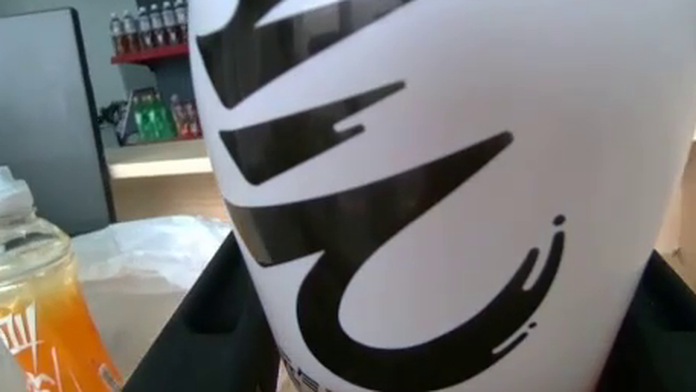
* **range to pixel 12,66 (millimeters):** 655
* **depth of pixel 308,296 (millimeters):** 68
* **proximity winner pixel 84,151 vs pixel 233,186:** pixel 233,186
* **measured depth of pixel 326,281 (millimeters):** 66
* **pixel 332,241 camera range (millimeters):** 62
* **pixel 84,151 to pixel 308,296 straight line (millimeters):** 691
